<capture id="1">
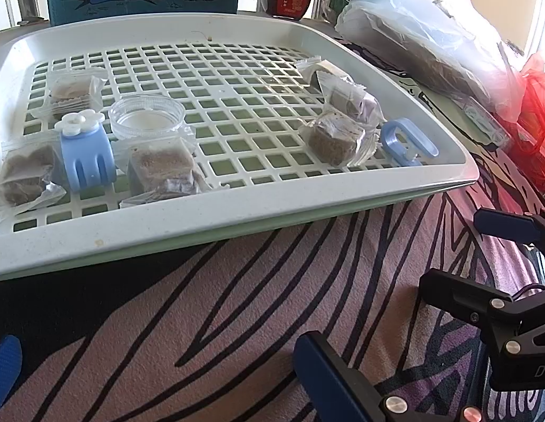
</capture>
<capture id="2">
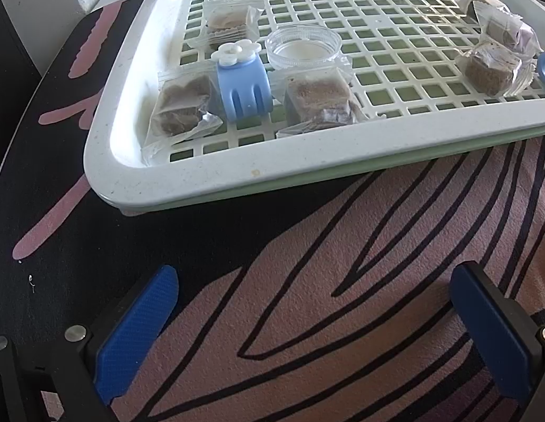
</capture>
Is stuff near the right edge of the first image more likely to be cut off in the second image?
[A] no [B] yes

[B]

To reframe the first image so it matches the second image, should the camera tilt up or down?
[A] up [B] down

[B]

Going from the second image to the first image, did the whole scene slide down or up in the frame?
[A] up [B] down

[B]

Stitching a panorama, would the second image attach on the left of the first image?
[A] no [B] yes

[B]

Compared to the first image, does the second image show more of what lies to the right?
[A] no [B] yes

[A]

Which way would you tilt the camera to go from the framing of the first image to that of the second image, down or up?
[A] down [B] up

[A]

